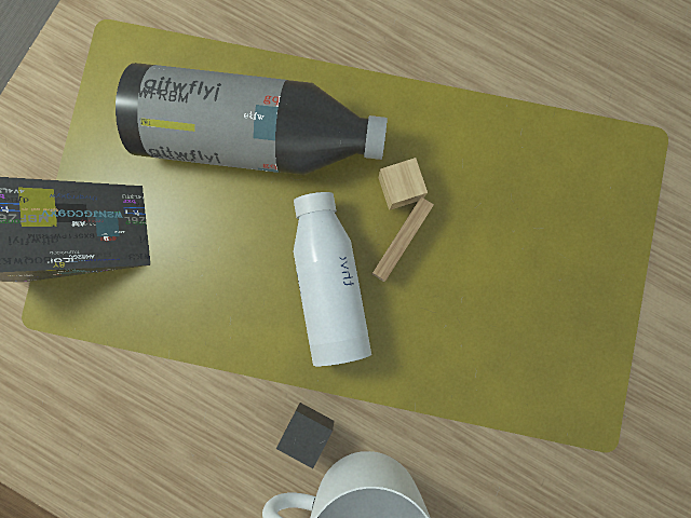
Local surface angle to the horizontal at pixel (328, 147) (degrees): 51
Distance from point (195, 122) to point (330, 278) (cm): 13.9
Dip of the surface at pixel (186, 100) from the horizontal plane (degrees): 1
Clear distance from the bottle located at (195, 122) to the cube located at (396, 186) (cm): 0.6
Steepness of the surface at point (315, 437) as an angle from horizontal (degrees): 0
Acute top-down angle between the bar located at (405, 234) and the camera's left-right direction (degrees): 57
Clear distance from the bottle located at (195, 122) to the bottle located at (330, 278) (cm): 1.6
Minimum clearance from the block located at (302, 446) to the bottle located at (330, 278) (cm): 3.3
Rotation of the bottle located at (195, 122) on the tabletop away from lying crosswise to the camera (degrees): 7
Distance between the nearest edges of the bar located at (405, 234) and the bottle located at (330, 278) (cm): 1.2
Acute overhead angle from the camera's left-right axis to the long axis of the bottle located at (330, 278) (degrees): 80
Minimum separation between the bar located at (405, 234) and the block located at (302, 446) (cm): 11.2
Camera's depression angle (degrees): 86
